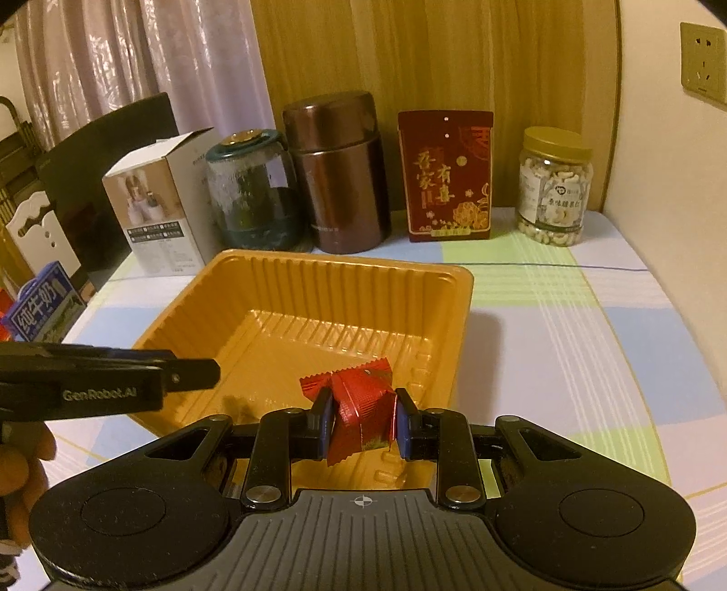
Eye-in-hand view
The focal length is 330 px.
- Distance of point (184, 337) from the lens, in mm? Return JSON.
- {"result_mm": 307}
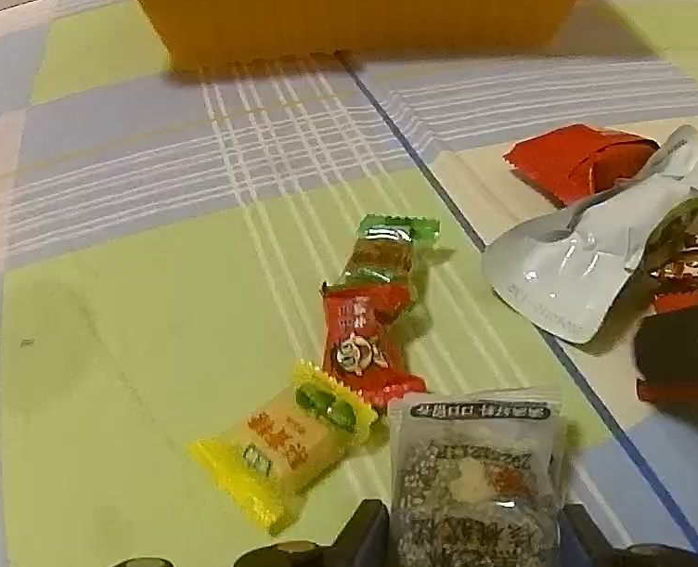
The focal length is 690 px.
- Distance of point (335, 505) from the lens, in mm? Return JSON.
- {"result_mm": 177}
